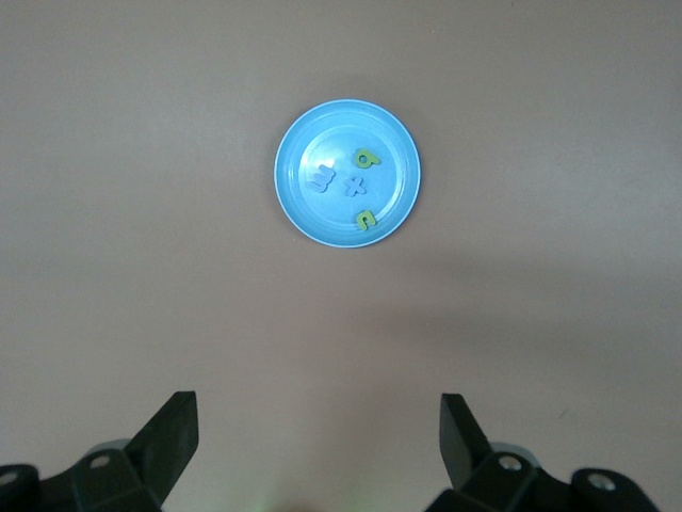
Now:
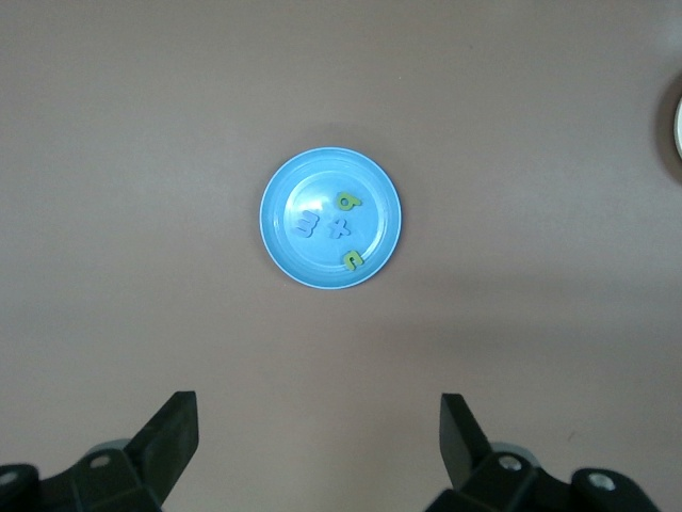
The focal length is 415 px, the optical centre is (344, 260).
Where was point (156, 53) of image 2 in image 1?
out of view
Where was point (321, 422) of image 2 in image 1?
[319, 379]
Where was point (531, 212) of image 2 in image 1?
[552, 187]
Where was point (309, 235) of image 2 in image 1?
[324, 190]
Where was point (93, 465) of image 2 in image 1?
on the gripper
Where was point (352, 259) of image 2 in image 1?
[365, 219]
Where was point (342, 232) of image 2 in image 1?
[358, 190]
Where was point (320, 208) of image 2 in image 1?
[337, 163]
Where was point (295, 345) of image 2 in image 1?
[300, 301]
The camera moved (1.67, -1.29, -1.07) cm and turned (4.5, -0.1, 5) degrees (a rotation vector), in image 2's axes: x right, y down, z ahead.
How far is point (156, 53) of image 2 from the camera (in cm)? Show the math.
In image 1: out of view, so can't triangulate
Depth by eye ≈ 58.6 cm
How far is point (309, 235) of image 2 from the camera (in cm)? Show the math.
In image 1: (324, 190)
Lens distortion: small
Without the rotation = (324, 190) rotated by (-4.5, 0.1, -5) degrees = (320, 225)
Parallax in x = 320 - 309 = 11 px
Pixels from centre = 320 - 344 = -24 px
Depth = (focal length * move right - pixels from centre * move ahead) / parallax = (415 * 1.67 - (-24) * (-1.07)) / 11 = (693.05 - 25.68) / 11 = 667.37 / 11 = 60.7 cm
